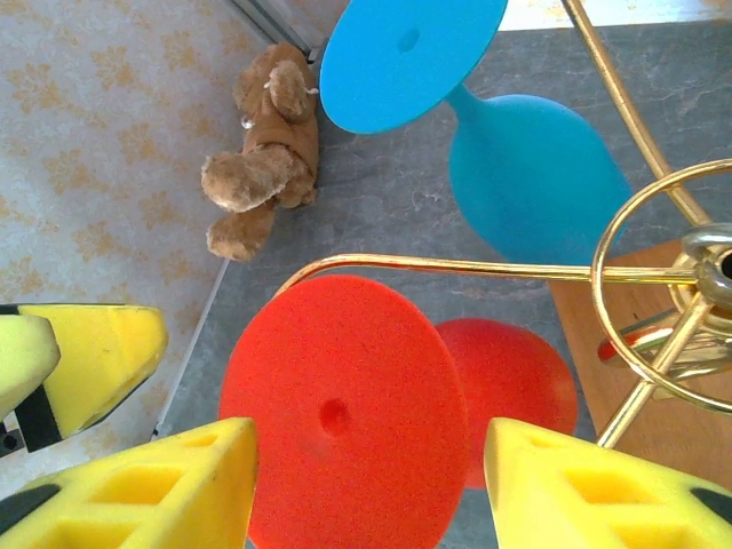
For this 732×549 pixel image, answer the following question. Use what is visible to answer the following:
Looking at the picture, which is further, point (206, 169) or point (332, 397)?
point (206, 169)

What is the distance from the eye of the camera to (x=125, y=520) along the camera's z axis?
0.190 feet

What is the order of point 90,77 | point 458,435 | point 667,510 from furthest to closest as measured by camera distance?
1. point 90,77
2. point 458,435
3. point 667,510

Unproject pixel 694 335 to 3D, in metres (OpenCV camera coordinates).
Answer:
(0.073, 0.015, 0.100)

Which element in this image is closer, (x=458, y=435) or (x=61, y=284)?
(x=458, y=435)

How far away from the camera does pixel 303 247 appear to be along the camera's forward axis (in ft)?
1.984

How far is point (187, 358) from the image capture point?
0.682 m

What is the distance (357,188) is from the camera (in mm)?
582

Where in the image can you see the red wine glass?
[343,412]

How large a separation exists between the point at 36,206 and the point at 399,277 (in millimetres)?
442

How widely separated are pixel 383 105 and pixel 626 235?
344 mm

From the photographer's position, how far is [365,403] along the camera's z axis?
0.110 m

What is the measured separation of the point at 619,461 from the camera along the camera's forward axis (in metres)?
0.071

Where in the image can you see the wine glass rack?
(458,265)

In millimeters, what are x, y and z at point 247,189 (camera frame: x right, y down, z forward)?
(-131, -86, 474)

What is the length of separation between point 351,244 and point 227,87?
336 mm

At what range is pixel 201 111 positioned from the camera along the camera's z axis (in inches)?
25.98

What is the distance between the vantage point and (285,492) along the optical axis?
0.379 ft

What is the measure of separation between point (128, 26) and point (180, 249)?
306mm
